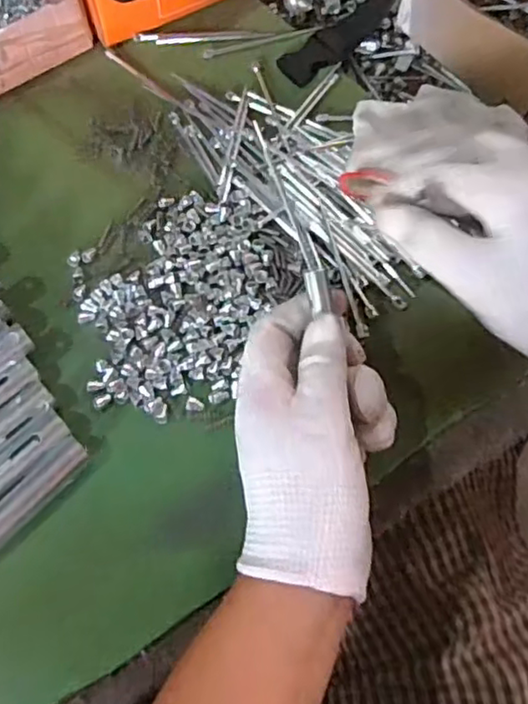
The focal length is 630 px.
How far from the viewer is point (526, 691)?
0.424 meters

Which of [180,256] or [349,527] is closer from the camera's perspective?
[349,527]

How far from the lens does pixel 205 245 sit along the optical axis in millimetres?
382

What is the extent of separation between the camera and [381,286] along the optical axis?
37.4 centimetres

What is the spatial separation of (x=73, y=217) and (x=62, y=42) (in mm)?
143

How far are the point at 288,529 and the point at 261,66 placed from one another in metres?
0.318

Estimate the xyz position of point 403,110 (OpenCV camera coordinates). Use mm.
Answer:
(91, -159, 399)

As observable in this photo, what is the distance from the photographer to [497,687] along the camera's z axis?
1.378 ft

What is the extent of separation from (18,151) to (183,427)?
0.731 ft

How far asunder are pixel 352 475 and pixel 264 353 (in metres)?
0.070

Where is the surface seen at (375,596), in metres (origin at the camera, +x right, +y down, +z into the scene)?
(0.069, 0.150, 0.442)

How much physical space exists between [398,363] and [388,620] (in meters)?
0.176

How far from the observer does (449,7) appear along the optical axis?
0.382m

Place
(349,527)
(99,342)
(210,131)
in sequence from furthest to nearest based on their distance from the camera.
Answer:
(210,131)
(99,342)
(349,527)

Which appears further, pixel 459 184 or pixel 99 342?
pixel 99 342

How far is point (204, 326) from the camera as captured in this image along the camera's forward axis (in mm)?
365

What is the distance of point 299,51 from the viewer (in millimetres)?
426

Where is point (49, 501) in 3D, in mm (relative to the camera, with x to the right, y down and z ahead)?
(-111, 74, 334)

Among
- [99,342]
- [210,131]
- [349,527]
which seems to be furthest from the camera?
[210,131]

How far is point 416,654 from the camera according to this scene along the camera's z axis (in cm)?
43.0

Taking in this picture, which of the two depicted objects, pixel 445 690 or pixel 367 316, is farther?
pixel 445 690

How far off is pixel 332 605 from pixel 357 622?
0.184m

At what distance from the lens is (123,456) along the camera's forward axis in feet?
1.139
